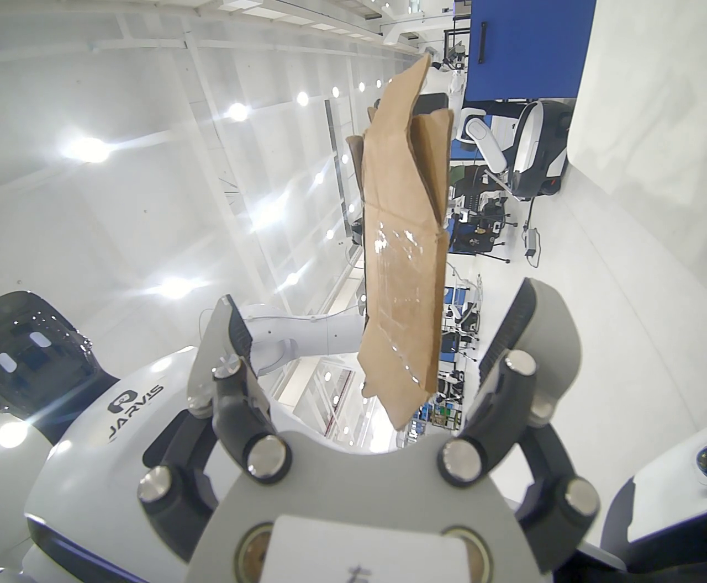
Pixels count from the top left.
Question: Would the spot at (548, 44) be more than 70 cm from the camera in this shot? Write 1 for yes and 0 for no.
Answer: 1

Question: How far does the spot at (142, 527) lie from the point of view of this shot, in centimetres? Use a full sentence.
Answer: The z-distance from the camera to the spot at (142, 527) is 22.6 cm.

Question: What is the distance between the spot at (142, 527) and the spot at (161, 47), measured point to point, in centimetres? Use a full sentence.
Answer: As the crow flies, the spot at (142, 527) to the spot at (161, 47) is 473.1 cm.

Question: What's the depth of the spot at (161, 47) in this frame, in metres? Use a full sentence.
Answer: The distance from the camera to the spot at (161, 47) is 2.990 m.

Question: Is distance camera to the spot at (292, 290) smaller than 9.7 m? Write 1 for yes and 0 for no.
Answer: 1

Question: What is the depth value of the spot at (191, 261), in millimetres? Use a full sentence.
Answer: From the lens, the spot at (191, 261) is about 3782 mm away.

